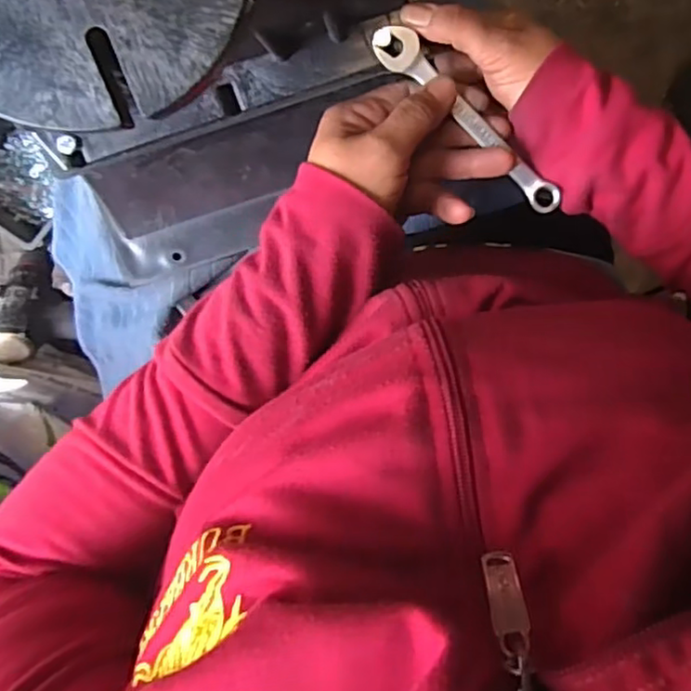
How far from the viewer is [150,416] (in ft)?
1.092

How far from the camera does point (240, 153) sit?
1.319 ft

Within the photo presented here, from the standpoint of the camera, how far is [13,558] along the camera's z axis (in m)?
0.332

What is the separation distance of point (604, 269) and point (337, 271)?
0.212 m

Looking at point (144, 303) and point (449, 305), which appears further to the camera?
point (144, 303)

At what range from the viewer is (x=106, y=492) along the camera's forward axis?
12.95 inches

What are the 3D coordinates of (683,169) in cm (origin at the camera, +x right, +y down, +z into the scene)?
(18.2, -9.5, 30.4)

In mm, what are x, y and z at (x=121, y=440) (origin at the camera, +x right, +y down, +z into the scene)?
(-104, 43, 333)

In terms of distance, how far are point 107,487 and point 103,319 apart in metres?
0.181

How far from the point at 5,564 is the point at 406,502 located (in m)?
0.211

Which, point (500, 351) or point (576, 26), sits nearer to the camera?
point (500, 351)

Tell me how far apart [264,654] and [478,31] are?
11.40 inches

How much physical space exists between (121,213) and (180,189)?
0.040 meters

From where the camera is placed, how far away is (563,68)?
0.305 metres

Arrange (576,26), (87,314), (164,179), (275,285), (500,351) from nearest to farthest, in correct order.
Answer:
(500,351)
(275,285)
(164,179)
(87,314)
(576,26)

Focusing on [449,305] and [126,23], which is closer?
[126,23]

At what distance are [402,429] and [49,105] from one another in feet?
0.516

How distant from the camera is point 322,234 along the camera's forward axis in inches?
12.08

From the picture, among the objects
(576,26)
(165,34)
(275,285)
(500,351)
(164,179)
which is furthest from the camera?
(576,26)

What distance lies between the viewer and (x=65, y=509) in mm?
330

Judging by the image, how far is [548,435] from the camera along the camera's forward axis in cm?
22.0

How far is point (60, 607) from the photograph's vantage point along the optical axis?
0.296 m

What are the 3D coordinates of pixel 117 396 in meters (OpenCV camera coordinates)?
(-0.111, 0.022, 0.345)
